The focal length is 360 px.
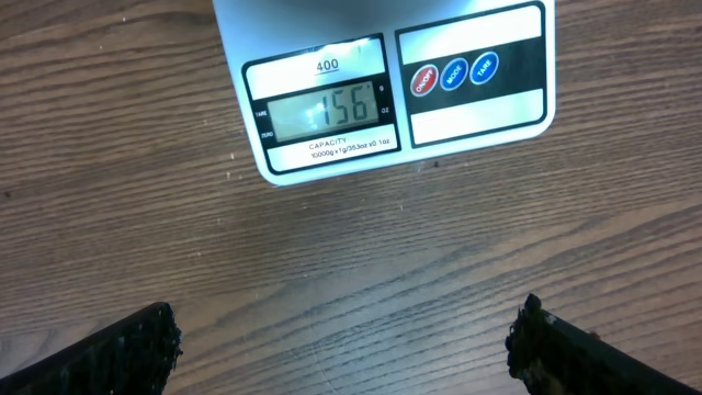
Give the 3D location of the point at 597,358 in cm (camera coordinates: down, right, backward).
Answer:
(3.1, 4.7, -6.8)

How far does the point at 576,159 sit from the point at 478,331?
0.115m

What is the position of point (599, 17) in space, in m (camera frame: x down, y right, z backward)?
(-0.092, 0.126, -0.180)

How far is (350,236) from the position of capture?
20.6 cm

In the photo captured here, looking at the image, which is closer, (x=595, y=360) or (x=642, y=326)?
(x=595, y=360)

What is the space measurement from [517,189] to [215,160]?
0.169 m

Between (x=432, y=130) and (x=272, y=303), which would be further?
(x=272, y=303)

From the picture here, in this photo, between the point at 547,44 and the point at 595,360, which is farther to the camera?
the point at 547,44

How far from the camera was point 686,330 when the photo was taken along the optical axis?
0.217m

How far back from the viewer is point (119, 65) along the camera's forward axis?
0.187 m

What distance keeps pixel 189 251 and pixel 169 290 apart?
2.9cm

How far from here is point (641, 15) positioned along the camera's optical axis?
0.179 meters

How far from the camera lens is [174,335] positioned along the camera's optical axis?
0.315 ft

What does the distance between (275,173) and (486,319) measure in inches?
6.00

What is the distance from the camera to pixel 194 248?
20.8 cm

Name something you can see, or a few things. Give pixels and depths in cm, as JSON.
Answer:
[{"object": "scale", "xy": [472, 122], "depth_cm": 17.6}]

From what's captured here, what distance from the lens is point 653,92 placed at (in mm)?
187

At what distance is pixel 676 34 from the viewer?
0.594 feet
